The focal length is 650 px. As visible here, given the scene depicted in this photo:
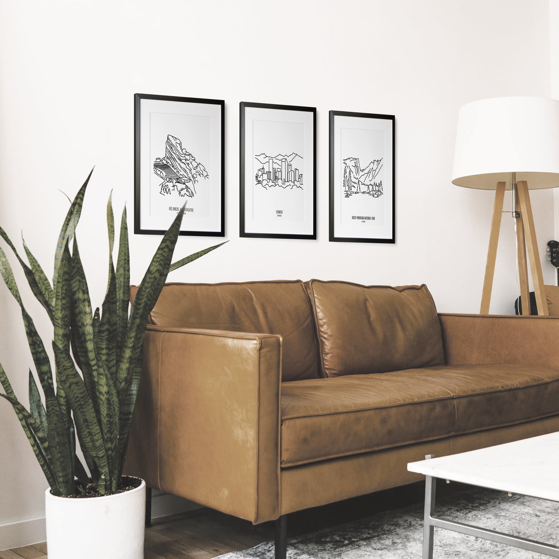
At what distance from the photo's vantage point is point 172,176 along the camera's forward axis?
8.89 feet

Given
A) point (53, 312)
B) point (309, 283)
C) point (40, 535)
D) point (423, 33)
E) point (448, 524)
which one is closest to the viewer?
point (448, 524)

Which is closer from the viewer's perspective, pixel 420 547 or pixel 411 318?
pixel 420 547

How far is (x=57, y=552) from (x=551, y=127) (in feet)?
8.88

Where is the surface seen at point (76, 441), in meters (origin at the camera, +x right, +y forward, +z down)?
(-0.72, 2.31, 0.57)

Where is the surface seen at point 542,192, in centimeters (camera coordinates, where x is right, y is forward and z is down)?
(165, 408, -54)

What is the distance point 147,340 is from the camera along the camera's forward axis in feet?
6.90

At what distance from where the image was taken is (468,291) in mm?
3654

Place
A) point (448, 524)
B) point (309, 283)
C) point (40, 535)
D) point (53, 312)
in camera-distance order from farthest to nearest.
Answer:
point (309, 283) > point (40, 535) > point (53, 312) > point (448, 524)

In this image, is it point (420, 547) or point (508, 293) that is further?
point (508, 293)

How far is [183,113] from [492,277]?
67.5 inches

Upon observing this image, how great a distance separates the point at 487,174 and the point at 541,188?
421 millimetres

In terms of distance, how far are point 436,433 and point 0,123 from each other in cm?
184

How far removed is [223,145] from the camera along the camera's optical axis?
2834mm

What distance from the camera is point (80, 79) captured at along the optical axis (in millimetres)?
2480

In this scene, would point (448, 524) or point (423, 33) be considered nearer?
point (448, 524)

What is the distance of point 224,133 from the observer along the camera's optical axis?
9.30 feet

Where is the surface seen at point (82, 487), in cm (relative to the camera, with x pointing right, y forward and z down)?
(-56, 185, 59)

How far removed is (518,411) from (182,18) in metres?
2.09

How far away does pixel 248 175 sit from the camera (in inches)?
115

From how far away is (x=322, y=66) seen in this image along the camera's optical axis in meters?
3.15

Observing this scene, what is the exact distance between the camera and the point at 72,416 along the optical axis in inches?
90.9

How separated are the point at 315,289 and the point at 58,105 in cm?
123
